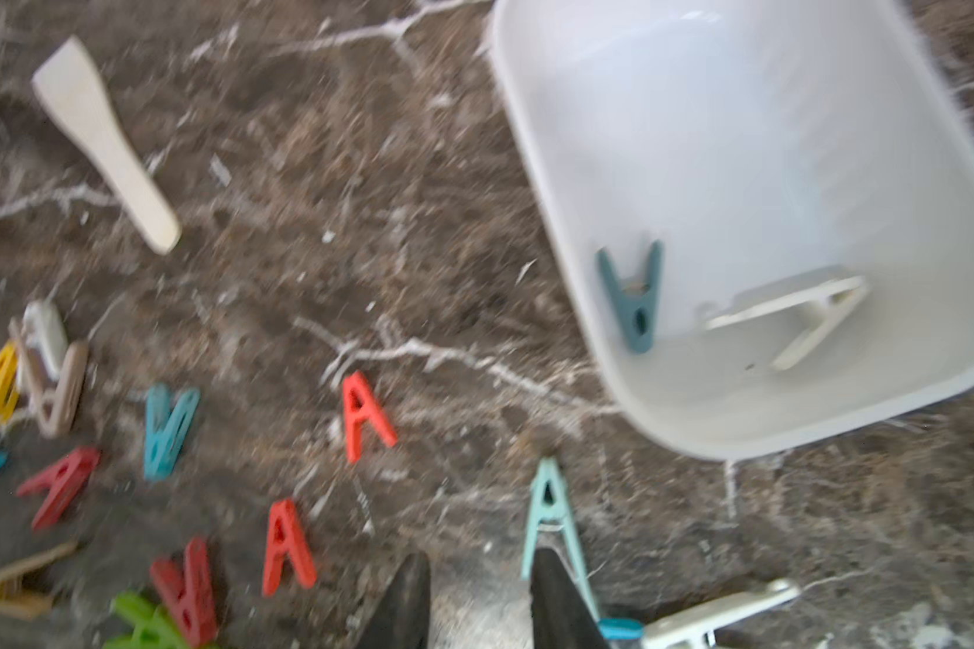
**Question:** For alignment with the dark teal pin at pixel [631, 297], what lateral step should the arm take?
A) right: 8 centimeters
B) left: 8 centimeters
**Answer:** A

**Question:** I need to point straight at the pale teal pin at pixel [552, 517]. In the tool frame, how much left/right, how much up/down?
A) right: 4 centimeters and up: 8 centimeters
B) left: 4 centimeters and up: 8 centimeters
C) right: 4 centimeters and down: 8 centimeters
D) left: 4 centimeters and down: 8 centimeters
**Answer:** C

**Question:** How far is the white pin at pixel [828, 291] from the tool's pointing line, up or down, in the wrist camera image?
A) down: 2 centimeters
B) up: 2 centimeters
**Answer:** B

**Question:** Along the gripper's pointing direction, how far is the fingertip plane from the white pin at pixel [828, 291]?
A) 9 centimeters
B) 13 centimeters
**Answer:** B

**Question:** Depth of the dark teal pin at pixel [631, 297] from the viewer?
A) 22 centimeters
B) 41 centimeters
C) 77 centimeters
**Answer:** A

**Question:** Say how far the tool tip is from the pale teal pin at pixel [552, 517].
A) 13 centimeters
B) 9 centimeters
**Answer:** A

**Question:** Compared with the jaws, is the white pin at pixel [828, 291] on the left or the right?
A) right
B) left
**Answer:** A

